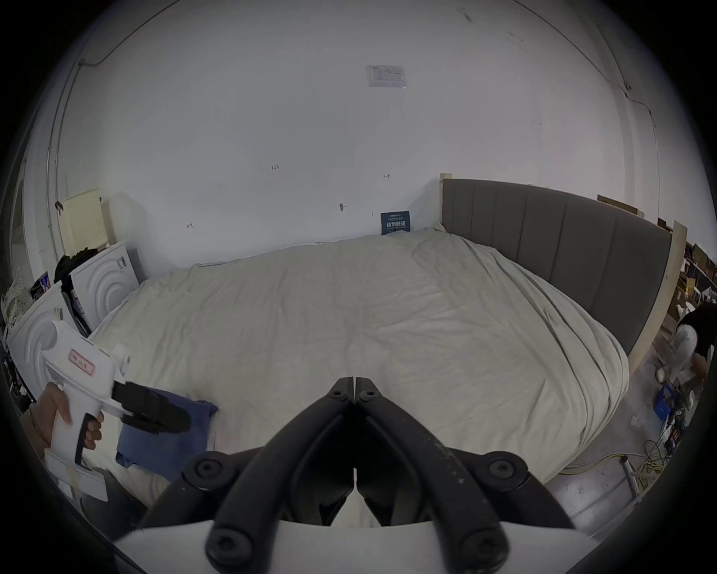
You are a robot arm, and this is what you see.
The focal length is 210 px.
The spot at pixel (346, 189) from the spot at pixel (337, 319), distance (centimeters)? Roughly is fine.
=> Approx. 87 centimeters.
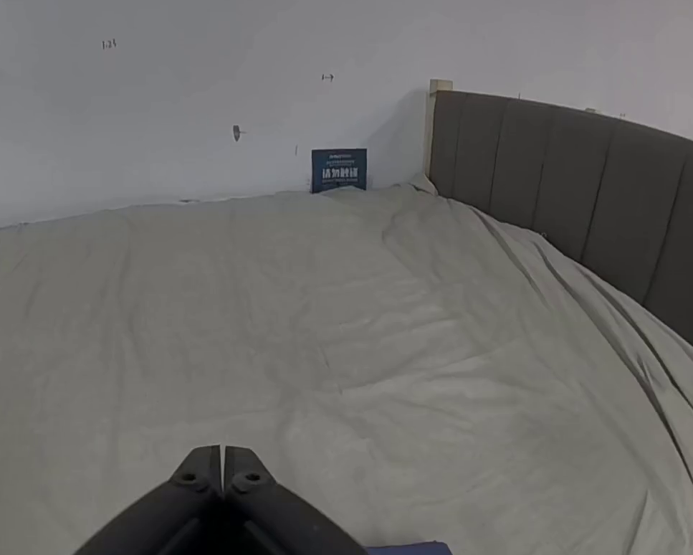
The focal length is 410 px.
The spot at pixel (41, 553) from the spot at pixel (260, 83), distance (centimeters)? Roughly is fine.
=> Approx. 114 centimeters.
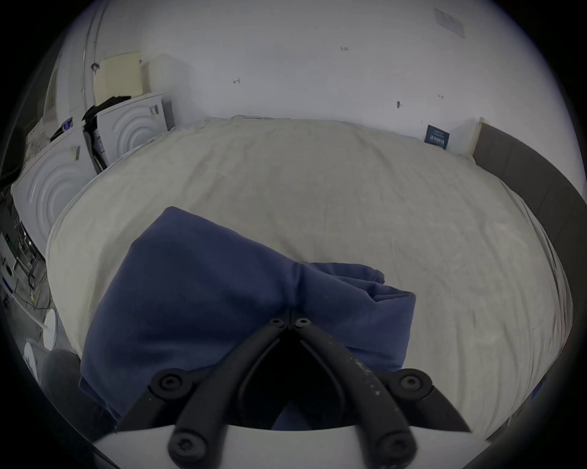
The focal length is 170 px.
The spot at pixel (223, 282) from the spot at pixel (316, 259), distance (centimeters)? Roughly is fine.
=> Approx. 8 centimeters.
